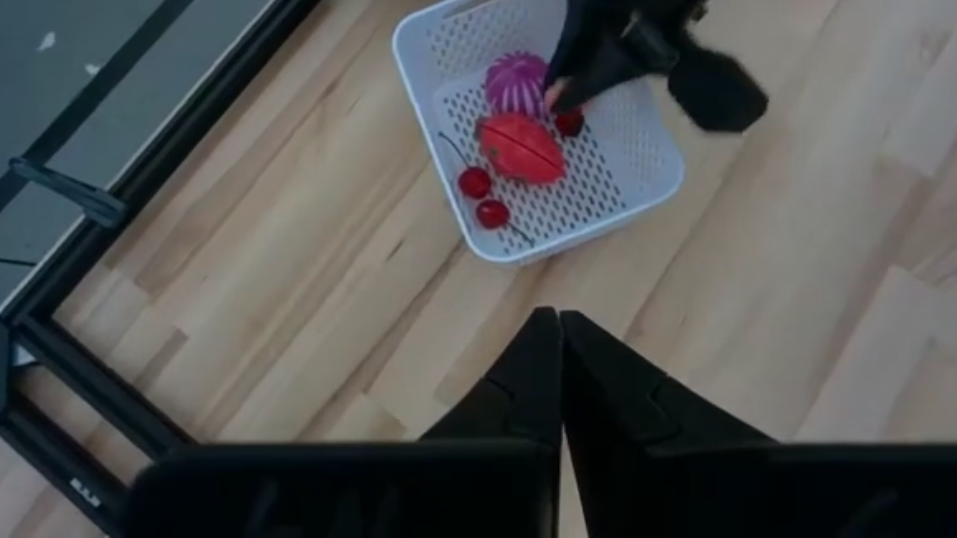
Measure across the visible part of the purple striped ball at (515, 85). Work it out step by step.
Physical size: about 4.3 cm
Edge pixels: (515, 110), (517, 53)
Size in the image = sqrt((517 - 515)^2 + (110 - 53)^2) = 57 px
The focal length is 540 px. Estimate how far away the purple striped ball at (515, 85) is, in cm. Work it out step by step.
Distance = focal length * physical size / size in the image = 540 * 4.3 / 57 = 40.7 cm
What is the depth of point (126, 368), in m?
0.409
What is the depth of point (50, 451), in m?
0.384
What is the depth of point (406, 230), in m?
0.426
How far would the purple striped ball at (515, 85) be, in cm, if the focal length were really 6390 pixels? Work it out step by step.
Distance = focal length * physical size / size in the image = 6390 * 4.3 / 57 = 482.1 cm
